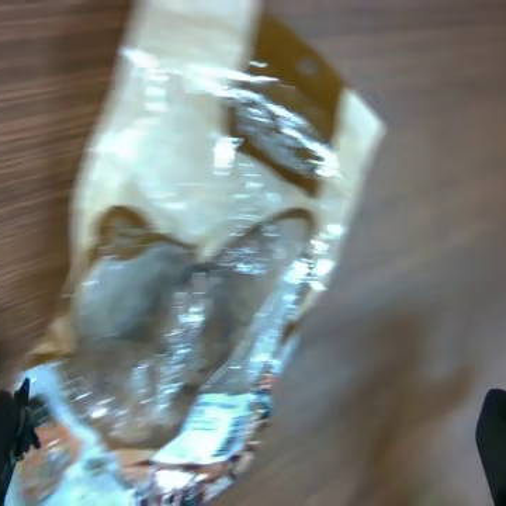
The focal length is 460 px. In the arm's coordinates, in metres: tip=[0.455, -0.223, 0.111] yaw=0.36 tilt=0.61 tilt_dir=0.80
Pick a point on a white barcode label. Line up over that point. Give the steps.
White barcode label: pixel (221, 416)
Going straight down, the gripper lands at: (99, 282)
Gap right in the image ≈ 0.058 m
Gap up in the image ≈ -0.081 m
Image right, in the arm's axes = (cos(yaw), sin(yaw)) = (cos(0.36), sin(0.36)) = (0.936, 0.352)
Image up, in the arm's axes = (-sin(yaw), cos(yaw)) = (-0.352, 0.936)
Move = gap right × image right + gap up × image up = 0.058 × (0.936, 0.352) + (-0.081) × (-0.352, 0.936) = (0.083, -0.055) m
Goal = tip + move = (0.455, -0.223) + (0.083, -0.055) = (0.538, -0.278) m
Distance to move = √(0.083² + (-0.055)²) = 0.100 m
Already lined up (within 0.02 m)? 0.100 ≥ 0.02, so no
